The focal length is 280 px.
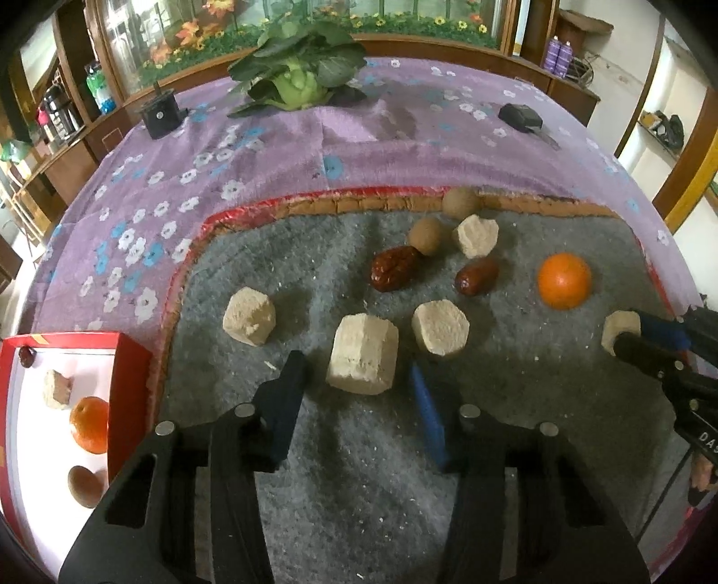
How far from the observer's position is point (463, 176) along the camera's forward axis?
0.188 m

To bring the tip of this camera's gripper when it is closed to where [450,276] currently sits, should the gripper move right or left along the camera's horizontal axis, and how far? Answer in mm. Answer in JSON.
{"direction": "right", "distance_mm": 53}

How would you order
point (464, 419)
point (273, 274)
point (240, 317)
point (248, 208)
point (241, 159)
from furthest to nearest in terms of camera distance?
point (241, 159) → point (248, 208) → point (273, 274) → point (240, 317) → point (464, 419)

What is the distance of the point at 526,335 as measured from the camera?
130mm

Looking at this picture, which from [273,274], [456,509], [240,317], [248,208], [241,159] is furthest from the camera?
[241,159]

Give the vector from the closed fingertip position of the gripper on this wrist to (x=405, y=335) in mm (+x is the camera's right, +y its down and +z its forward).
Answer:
(24, -15, 1)

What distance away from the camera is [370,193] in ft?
0.570

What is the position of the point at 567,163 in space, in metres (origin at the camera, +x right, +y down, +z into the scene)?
(0.253, -0.155, 0.230)

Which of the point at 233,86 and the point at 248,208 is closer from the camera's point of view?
the point at 248,208

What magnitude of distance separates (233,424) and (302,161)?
0.611 ft

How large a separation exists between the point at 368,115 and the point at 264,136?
10.7cm

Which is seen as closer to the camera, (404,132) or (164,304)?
(164,304)

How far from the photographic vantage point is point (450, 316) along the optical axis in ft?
0.401

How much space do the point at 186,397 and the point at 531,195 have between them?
0.269 meters

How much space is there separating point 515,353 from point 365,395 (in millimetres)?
81

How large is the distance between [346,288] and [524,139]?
0.295 metres

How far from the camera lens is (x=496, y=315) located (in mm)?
136

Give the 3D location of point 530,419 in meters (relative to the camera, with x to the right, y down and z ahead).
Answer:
(0.087, 0.062, 0.107)

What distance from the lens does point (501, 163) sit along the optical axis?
201mm

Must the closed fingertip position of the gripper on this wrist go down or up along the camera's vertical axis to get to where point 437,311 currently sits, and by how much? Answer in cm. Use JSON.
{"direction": "up", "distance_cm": 2.6}

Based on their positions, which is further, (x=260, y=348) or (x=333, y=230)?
(x=333, y=230)

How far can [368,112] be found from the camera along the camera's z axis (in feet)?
0.766

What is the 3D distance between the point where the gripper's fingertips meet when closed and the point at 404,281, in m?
0.049

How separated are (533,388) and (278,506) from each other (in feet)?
0.441

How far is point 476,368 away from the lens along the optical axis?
12.2 cm

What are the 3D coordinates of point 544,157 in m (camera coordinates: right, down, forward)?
(0.214, -0.154, 0.231)

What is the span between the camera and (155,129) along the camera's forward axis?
27.5 cm
